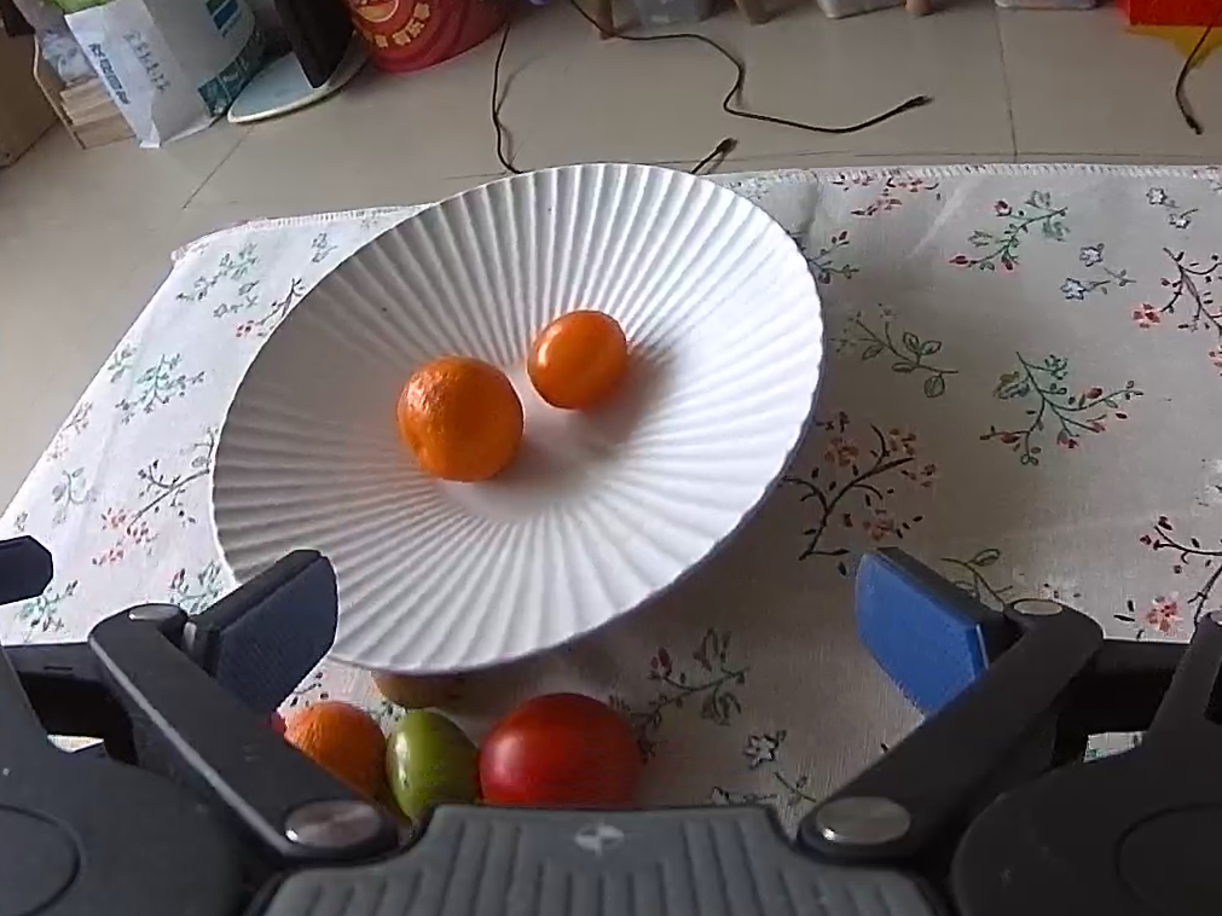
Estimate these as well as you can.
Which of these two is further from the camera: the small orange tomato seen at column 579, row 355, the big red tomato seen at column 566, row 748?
The small orange tomato.
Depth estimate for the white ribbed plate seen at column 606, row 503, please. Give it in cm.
27 cm.
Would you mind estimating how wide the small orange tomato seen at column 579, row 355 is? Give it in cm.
3 cm.
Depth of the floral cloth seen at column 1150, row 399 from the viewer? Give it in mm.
248 mm.
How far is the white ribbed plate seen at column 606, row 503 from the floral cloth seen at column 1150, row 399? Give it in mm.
178 mm.
